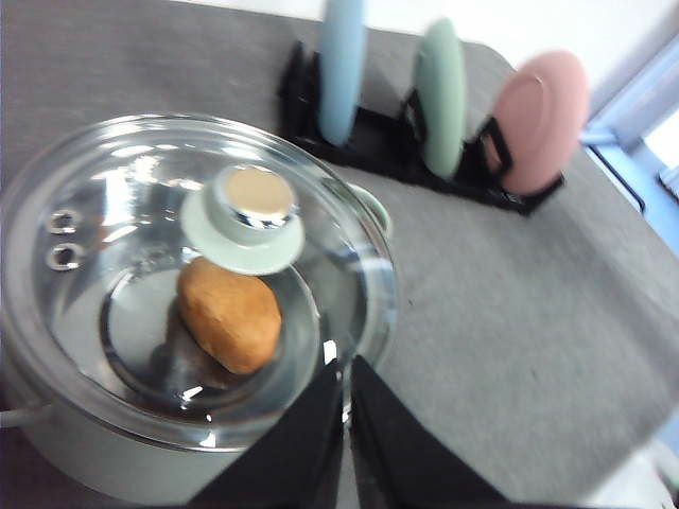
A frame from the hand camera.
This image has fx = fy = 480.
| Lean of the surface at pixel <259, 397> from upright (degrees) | 80 |
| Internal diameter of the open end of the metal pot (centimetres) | 22.6 |
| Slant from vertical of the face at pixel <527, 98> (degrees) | 11 |
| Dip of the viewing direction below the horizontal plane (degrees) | 46 |
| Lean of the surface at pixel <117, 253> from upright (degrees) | 31 |
